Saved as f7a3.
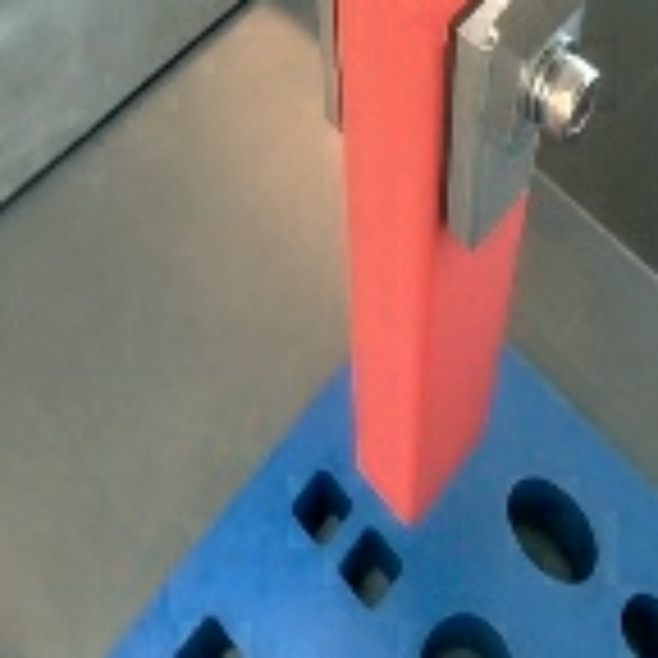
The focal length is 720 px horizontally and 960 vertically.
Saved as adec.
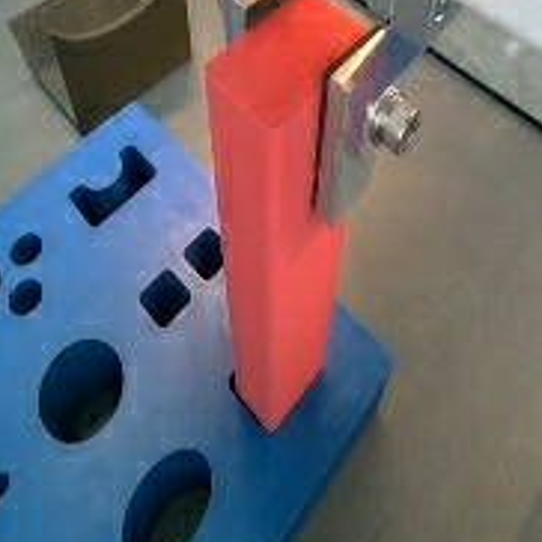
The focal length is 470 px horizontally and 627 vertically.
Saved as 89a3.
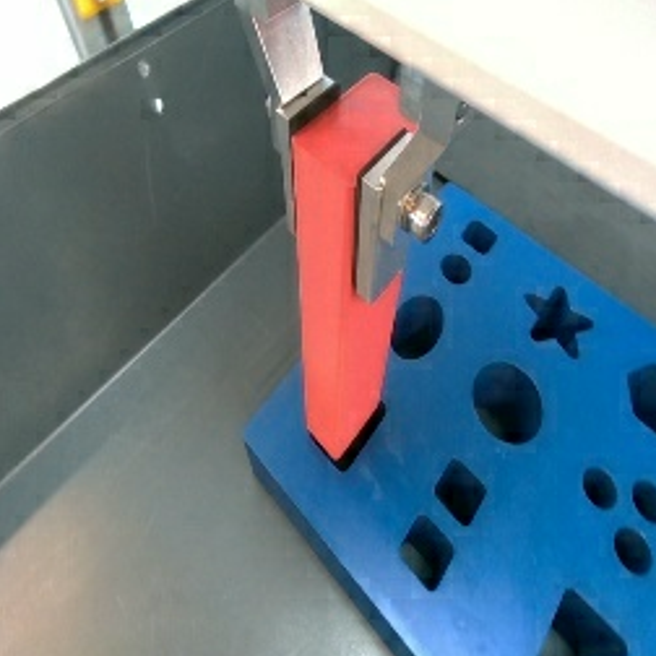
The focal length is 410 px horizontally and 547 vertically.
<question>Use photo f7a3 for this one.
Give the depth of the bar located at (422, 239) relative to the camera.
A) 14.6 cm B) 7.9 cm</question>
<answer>A</answer>
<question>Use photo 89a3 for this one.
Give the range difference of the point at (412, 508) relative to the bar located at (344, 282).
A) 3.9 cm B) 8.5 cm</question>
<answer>B</answer>
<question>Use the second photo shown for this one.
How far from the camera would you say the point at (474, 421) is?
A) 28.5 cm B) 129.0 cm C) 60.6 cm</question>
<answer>A</answer>
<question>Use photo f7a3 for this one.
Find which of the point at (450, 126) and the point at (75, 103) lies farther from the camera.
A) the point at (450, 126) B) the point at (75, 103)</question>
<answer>B</answer>
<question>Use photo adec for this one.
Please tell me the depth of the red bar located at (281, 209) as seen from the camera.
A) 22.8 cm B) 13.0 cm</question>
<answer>B</answer>
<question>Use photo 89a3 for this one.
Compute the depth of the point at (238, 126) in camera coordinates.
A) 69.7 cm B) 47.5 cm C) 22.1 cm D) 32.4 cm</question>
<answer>D</answer>
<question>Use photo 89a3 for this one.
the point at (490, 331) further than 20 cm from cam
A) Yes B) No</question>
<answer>A</answer>
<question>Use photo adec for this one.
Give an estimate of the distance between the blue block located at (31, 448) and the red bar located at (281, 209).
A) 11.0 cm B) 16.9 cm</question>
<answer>B</answer>
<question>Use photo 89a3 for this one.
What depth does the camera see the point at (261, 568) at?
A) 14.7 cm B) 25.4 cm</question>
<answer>B</answer>
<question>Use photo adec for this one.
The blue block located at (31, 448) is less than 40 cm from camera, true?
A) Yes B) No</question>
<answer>A</answer>
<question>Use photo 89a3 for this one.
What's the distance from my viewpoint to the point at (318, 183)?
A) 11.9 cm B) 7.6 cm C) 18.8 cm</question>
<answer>A</answer>
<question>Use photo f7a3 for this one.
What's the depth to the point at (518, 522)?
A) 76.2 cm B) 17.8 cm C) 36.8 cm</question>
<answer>C</answer>
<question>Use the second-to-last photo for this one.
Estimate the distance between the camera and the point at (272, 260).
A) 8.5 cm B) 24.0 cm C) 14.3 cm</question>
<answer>C</answer>
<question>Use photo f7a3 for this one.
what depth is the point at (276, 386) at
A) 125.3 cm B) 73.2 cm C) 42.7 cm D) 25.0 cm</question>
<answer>C</answer>
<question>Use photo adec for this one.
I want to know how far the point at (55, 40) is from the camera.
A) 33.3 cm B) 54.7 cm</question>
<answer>A</answer>
